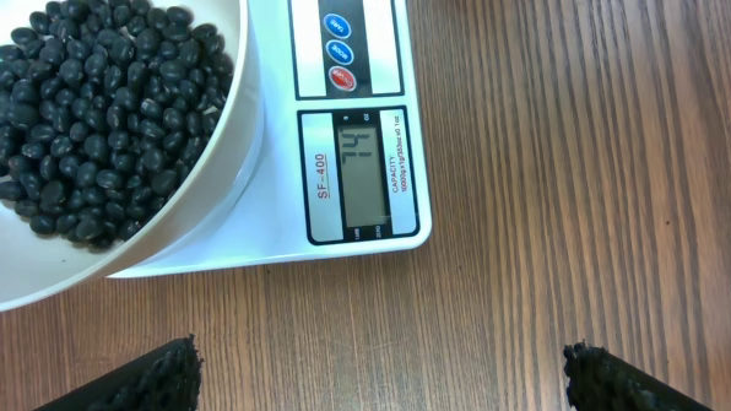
Query: If we only count the gripper's forward direction, how far is the scale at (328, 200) from the fingertips? [cm] Leave out the unit.
Result: 11.2
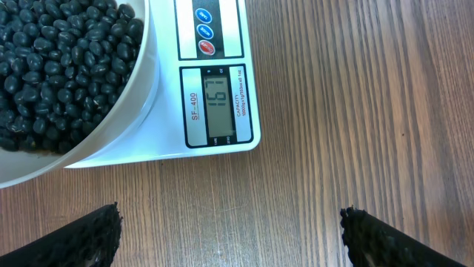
Query: If we only count the gripper's forward direction, how far is the scale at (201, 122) from the fingertips? [cm] Leave out the unit.
Result: 11.2
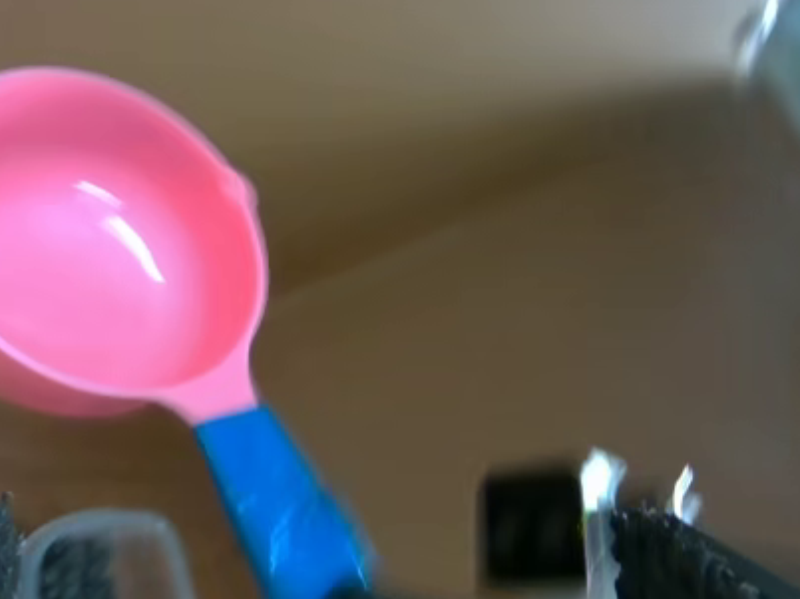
Query: If we only count the gripper's forward direction, how far is the blue handle from the fingertips? [cm] Leave out the unit.
Result: 2.9
